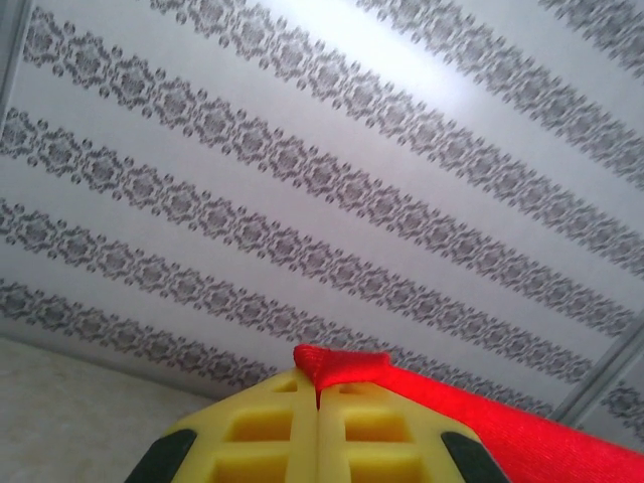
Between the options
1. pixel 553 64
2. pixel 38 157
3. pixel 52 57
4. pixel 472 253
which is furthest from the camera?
pixel 472 253

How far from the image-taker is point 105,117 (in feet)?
1.81

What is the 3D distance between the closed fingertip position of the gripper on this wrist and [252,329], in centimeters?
64.5

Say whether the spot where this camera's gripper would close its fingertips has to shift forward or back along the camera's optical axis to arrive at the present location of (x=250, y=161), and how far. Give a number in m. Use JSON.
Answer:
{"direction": "forward", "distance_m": 0.512}

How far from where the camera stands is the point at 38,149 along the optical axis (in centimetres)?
55.7

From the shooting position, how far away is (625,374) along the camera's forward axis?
0.82 meters

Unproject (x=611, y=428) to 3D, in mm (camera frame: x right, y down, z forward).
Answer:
(613, 379, 811)

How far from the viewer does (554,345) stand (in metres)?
0.83

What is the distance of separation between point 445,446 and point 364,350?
0.73 metres

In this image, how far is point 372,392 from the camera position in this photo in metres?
0.08

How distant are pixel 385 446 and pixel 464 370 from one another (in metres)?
0.85

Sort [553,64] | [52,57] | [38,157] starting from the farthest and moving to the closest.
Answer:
[553,64] → [38,157] → [52,57]

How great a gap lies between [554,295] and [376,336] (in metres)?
0.37

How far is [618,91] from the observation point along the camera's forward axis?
63.9cm

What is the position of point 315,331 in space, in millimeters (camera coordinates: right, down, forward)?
(0, 161, 737)

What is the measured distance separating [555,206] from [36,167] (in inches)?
33.37

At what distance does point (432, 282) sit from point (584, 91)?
0.40 meters

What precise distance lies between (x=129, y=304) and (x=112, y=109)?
1.033 feet

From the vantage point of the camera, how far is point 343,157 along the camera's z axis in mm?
623

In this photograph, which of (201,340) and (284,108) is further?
(201,340)

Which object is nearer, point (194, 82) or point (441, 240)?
point (194, 82)

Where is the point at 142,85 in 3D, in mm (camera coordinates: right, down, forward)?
(-240, -221, 544)

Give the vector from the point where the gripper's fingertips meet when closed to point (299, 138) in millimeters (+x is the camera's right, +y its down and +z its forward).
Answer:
(-25, -196, 509)

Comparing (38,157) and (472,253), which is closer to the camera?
(38,157)

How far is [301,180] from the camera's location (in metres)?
0.63

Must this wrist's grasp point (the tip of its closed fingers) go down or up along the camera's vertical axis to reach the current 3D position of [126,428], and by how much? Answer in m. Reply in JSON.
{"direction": "down", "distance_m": 0.253}

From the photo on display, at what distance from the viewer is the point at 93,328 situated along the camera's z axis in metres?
0.67
